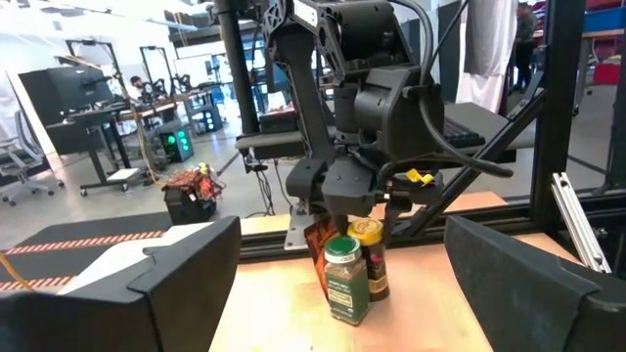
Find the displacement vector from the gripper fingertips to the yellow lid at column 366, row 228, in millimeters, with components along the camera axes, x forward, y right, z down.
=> 301, 56, 45
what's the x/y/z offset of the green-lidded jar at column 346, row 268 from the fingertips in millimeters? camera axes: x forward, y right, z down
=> 268, 27, 87
